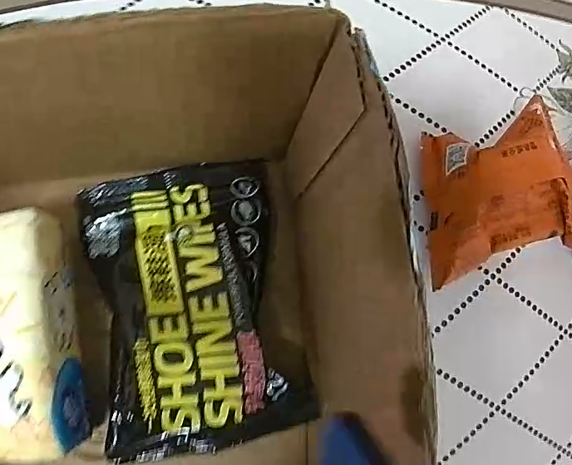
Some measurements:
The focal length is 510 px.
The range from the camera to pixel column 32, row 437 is 15.4 centimeters.
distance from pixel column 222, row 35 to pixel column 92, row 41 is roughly 3.8 centimeters
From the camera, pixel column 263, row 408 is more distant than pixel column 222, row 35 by 4.6 centimeters.
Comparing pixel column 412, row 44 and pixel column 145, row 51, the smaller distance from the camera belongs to pixel column 145, row 51.
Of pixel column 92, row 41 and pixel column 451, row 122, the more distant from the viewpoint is pixel column 451, row 122.
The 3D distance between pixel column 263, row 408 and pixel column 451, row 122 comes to 18.1 centimeters.
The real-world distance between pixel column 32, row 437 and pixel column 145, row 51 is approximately 13.6 centimeters.
